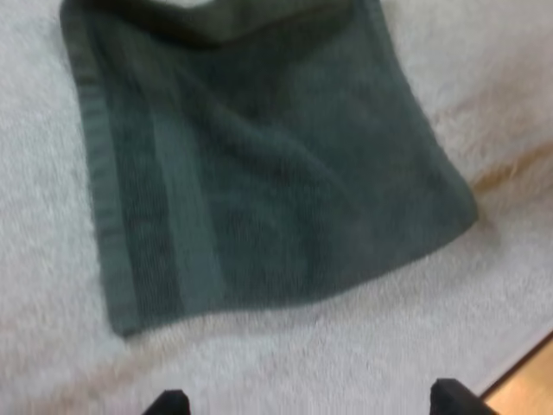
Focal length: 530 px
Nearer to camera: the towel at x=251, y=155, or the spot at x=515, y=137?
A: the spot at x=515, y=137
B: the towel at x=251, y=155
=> B: the towel at x=251, y=155
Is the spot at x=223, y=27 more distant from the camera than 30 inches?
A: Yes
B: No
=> B: No
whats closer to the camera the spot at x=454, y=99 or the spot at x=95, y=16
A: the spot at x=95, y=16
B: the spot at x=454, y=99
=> A: the spot at x=95, y=16
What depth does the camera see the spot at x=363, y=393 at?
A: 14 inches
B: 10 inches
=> A: 14 inches
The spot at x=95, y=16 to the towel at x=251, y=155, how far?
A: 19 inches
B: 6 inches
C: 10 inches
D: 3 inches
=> B: 6 inches
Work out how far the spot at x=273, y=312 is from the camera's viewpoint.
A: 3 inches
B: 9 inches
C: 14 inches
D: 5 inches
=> C: 14 inches
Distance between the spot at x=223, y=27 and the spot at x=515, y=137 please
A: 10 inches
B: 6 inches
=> A: 10 inches
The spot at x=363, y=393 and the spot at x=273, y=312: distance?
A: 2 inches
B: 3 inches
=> B: 3 inches
